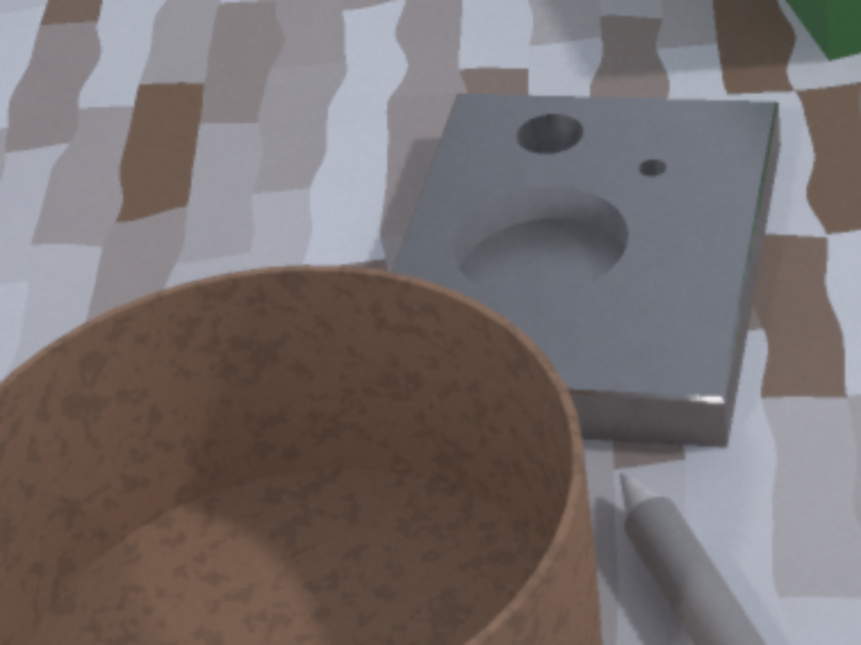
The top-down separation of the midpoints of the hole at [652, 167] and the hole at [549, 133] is 1.9 cm.
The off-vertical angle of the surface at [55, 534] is 2°.
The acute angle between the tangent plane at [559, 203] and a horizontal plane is 90°.
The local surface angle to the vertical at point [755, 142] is 89°.
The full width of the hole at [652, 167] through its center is 0.4 cm.
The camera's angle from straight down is 50°.
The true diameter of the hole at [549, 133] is 1.1 cm.
